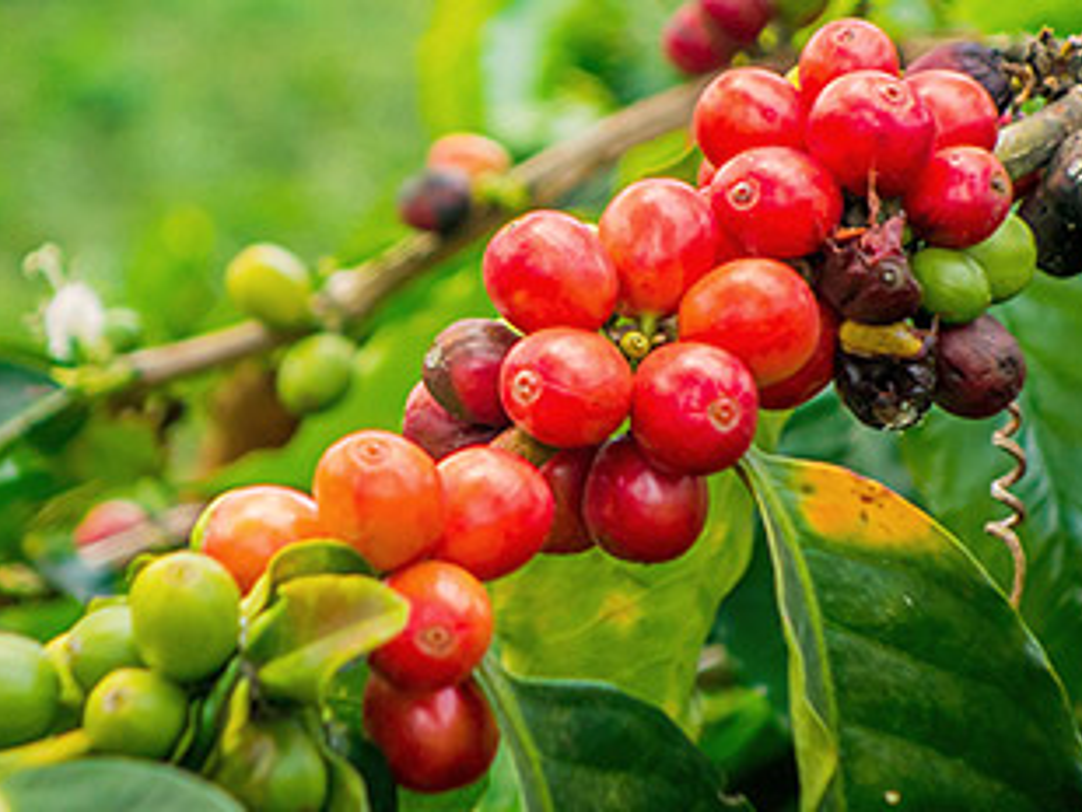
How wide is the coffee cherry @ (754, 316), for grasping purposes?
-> 1.6 cm
